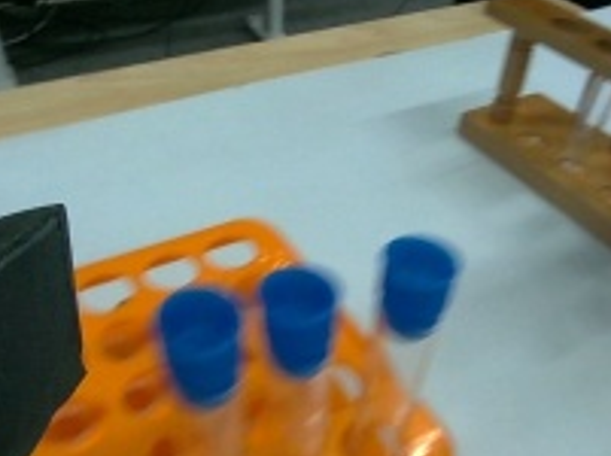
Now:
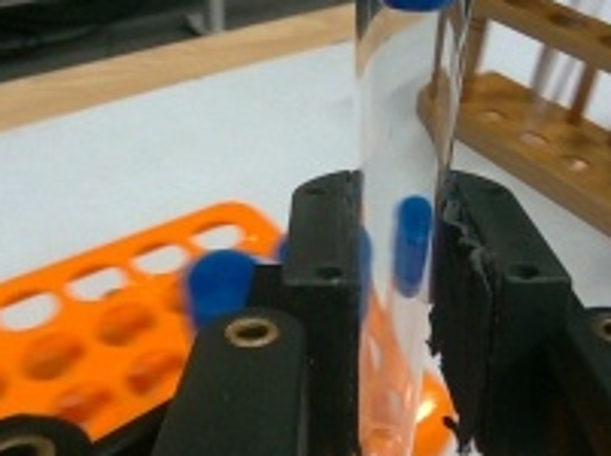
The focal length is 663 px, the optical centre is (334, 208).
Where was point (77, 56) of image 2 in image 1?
[138, 52]
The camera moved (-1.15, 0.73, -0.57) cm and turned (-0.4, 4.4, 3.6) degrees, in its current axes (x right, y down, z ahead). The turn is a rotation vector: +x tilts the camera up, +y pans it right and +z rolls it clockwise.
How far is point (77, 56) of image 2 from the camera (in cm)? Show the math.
Same point in image 1: (138, 52)
Lens distortion: small
With the camera's turn undone = (138, 52) rotated by (0.4, -4.4, -3.6) degrees = (71, 57)
Shift in x = 71 - 77 = -6 px, too small to triangulate
Estimated depth: about 180.2 cm
